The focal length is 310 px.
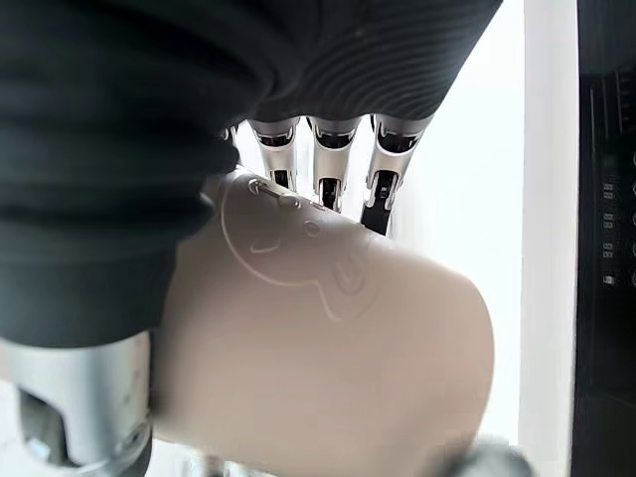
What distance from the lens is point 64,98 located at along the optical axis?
4.0 cm

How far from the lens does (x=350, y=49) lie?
0.063 m

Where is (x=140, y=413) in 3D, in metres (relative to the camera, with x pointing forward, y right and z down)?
(0.072, -0.037, 0.037)

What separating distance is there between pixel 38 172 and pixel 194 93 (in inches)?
0.96

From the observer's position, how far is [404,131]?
0.102 m

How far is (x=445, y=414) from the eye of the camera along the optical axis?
9.4 cm

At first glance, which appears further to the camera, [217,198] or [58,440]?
[217,198]

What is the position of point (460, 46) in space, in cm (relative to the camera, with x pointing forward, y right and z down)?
(6.7, 3.3, -4.4)

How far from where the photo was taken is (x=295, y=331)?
0.277 feet

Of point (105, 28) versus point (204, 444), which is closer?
point (105, 28)

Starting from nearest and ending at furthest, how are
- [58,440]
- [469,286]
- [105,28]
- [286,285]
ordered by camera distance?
[105,28] < [58,440] < [286,285] < [469,286]

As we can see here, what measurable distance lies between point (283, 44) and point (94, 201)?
0.040m

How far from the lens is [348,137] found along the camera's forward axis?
4.89 inches

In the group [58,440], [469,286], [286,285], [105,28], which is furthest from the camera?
[469,286]

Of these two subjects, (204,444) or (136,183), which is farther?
(204,444)

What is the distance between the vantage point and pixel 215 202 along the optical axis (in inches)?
3.42

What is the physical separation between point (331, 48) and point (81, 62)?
4.4 centimetres

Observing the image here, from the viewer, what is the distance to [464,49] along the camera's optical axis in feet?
0.224

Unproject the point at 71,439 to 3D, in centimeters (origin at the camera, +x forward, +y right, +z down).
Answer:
(6.1, -4.6, 3.7)

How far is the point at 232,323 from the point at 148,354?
2.0 cm

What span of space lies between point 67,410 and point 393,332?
80mm

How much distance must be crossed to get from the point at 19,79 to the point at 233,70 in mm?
28

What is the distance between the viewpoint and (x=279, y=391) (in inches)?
3.27
